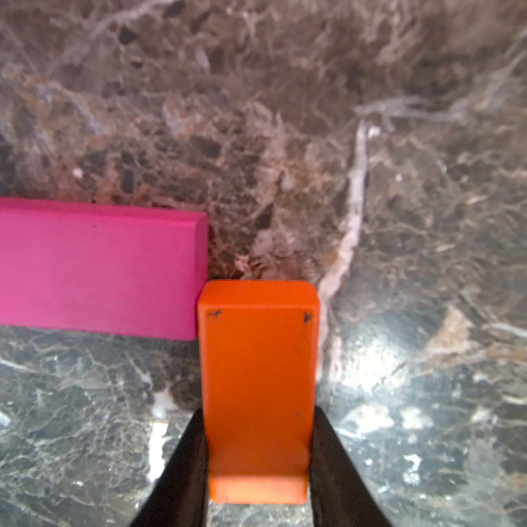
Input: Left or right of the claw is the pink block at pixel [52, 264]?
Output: Left.
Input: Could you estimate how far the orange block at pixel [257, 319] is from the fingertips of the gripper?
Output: 44 mm.
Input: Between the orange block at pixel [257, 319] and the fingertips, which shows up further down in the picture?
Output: The fingertips.
